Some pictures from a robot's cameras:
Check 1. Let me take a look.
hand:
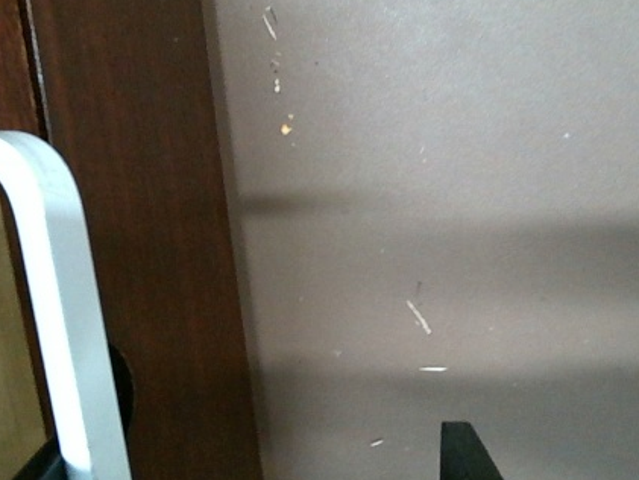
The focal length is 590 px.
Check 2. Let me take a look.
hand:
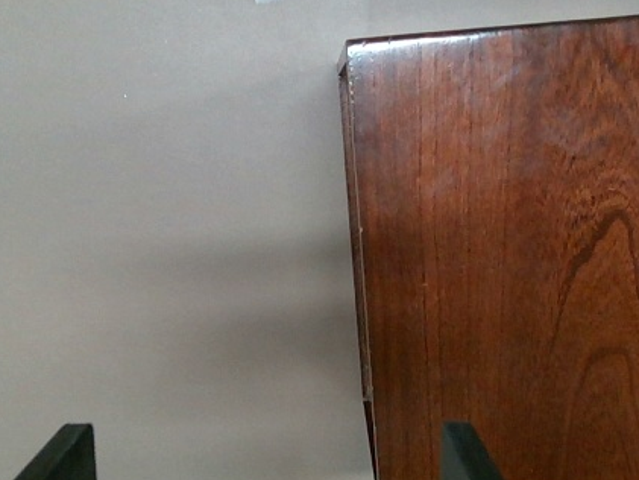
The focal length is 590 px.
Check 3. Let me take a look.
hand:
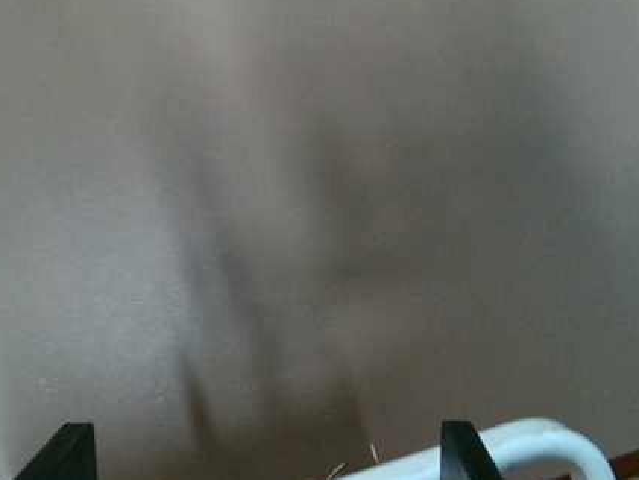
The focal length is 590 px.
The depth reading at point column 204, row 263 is twenty-nine centimetres.
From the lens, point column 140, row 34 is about twenty-eight centimetres away.
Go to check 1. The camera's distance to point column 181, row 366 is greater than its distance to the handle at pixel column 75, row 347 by ten centimetres.
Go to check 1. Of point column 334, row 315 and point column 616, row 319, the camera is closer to point column 616, row 319.
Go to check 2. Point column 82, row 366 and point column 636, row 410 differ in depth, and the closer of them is point column 636, row 410.
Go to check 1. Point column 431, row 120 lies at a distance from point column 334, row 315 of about ten centimetres.
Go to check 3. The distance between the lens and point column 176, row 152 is twenty-nine centimetres.
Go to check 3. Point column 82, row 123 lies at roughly twenty-eight centimetres from the camera.
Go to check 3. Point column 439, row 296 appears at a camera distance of thirty centimetres.
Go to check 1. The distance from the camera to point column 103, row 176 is nineteen centimetres.
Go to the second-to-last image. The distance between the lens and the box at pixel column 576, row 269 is thirty-seven centimetres.
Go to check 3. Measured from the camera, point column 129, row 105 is twenty-eight centimetres away.
